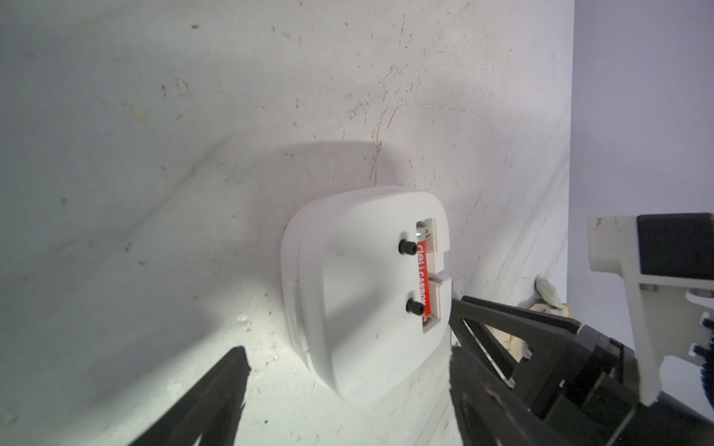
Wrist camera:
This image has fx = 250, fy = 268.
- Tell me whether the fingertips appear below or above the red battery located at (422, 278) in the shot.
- below
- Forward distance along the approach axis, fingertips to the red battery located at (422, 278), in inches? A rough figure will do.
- approx. 2 in
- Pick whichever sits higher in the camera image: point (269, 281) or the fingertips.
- point (269, 281)
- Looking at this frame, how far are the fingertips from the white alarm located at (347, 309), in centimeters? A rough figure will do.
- approx. 2 cm
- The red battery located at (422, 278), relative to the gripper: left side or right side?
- right
